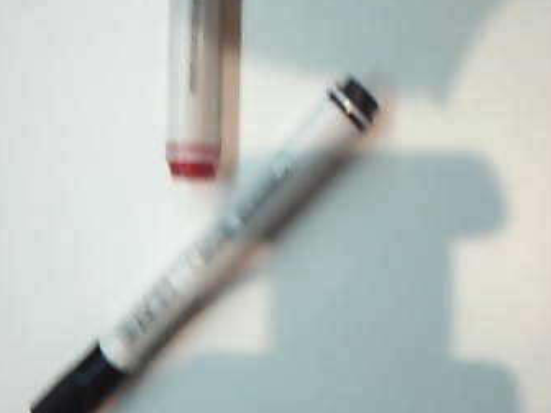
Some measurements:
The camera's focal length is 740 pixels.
Operator: Could you estimate how far pixel 214,125 is from the camera?
Robot: 232 millimetres.
Operator: Estimate depth: pixel 263,394.
Robot: 235 millimetres.
Operator: Along the viewing direction, how far away is pixel 233,348?
Robot: 237 millimetres.
Operator: What is the depth value of pixel 179,176?
Robot: 230 millimetres.
Operator: Distance from pixel 340,49 to pixel 263,394?
Robot: 110 millimetres.
